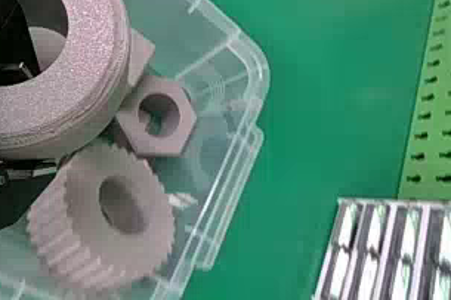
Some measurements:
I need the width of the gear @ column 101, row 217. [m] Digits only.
0.11
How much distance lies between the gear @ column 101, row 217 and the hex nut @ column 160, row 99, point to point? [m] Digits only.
0.18
